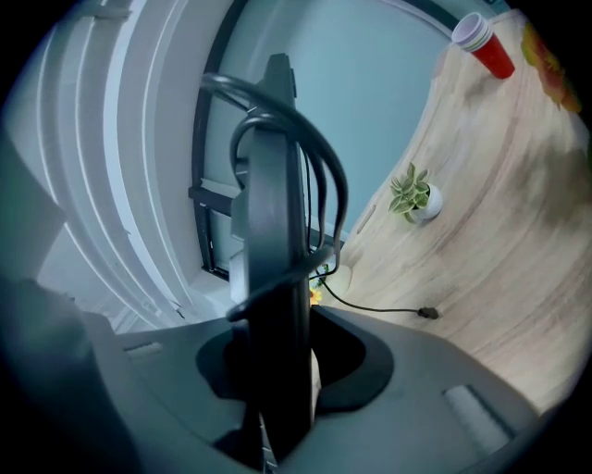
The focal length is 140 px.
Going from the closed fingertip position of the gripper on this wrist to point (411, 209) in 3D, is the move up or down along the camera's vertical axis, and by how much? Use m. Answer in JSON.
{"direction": "up", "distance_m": 0.097}

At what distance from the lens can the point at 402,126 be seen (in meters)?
0.496

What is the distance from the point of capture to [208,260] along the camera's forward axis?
1.305 m

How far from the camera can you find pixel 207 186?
0.898 m

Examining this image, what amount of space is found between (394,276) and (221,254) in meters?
1.431

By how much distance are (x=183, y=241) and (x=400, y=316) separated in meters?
1.372

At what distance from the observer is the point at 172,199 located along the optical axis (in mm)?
725

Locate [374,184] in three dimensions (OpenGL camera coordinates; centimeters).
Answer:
(44.5, 29.6, -71.2)

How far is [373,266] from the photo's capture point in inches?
12.89

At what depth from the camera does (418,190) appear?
0.540 feet

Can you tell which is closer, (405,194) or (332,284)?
(405,194)

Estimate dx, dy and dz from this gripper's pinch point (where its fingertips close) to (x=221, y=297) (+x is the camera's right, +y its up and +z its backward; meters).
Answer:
(-0.761, -0.576, -1.155)

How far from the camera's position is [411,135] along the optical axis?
1.663 feet

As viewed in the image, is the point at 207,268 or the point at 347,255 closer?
the point at 347,255

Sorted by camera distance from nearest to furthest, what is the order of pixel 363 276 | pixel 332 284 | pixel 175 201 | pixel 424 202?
pixel 424 202
pixel 363 276
pixel 332 284
pixel 175 201

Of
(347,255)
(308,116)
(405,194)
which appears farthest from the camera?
(308,116)

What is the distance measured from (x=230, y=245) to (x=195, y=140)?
0.893m

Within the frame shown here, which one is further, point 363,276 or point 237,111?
point 237,111

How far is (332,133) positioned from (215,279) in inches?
65.03

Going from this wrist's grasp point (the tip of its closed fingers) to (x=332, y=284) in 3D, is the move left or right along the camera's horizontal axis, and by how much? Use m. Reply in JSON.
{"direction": "right", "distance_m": 0.117}

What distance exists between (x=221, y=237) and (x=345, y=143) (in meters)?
1.188

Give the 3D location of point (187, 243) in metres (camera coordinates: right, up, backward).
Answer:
(-0.949, -0.059, -1.031)

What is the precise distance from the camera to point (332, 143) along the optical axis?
63.3cm

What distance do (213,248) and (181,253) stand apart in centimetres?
30.4

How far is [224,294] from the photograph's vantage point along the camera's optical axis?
1.294 m

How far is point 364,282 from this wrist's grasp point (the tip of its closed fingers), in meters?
0.303

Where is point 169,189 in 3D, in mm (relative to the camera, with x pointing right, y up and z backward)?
(-796, 295, -672)
